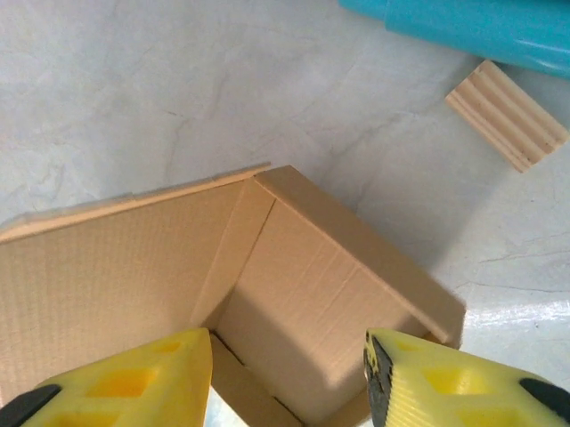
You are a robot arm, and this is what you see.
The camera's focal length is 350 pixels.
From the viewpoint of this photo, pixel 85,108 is 36.4 centimetres away.
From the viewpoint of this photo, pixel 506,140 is 19.1 centimetres away.
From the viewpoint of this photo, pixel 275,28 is 24.8 centimetres away.
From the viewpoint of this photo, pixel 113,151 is 36.3 centimetres away.
